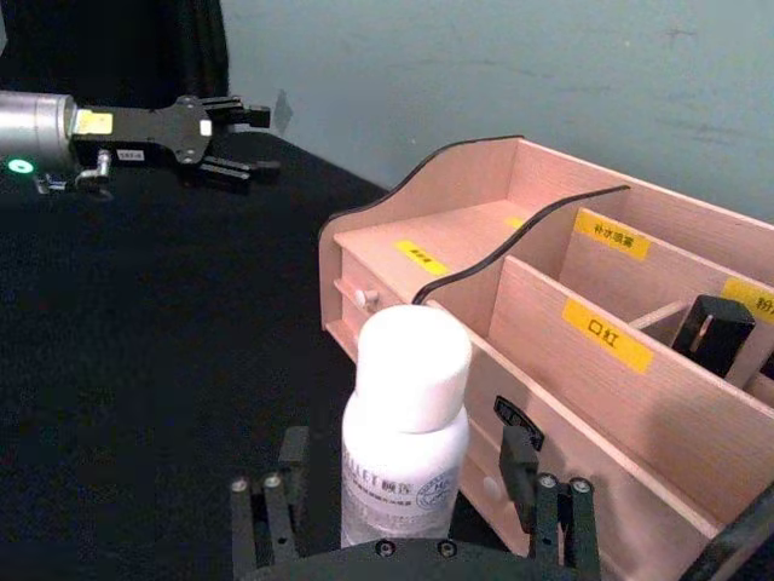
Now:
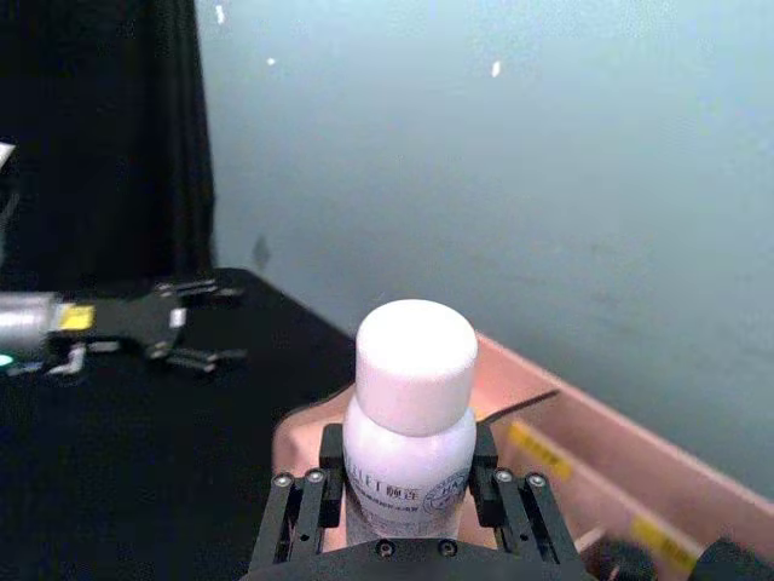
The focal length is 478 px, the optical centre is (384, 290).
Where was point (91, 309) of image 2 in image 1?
[111, 115]
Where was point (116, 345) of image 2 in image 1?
[142, 155]
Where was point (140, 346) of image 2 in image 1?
[169, 152]
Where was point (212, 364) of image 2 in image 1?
[247, 174]
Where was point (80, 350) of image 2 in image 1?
[106, 156]
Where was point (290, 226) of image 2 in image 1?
[312, 75]
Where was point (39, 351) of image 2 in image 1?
[61, 158]
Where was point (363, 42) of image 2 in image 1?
out of view
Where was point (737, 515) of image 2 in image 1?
out of view
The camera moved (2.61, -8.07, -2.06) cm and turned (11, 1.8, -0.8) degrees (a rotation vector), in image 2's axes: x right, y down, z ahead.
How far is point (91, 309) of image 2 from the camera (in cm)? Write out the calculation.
Same point in image 1: (111, 115)
Lens distortion: small
Corrected for the turn = (111, 115) rotated by (-11, -1.8, 0.8) degrees = (107, 208)
Disparity in y = 208 - 309 = -101 px
Pixels from centre = 208 - 290 = -82 px
Depth = (focal length * move down - pixels from centre * move ahead) / disparity = (478 * (-8.07) - (-82) * (-2.06)) / (-101) = (-3857.46 - 168.92) / (-101) = -4026.38 / (-101) = 39.9 cm
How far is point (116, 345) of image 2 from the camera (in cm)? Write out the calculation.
Same point in image 1: (142, 155)
Lens distortion: small
Corrected for the turn = (142, 155) rotated by (-11, -1.8, 0.8) degrees = (133, 245)
Disparity in y = 245 - 345 = -100 px
Pixels from centre = 245 - 290 = -45 px
Depth = (focal length * move down - pixels from centre * move ahead) / disparity = (478 * (-8.07) - (-45) * (-2.06)) / (-100) = (-3857.46 - 92.7) / (-100) = -3950.16 / (-100) = 39.5 cm
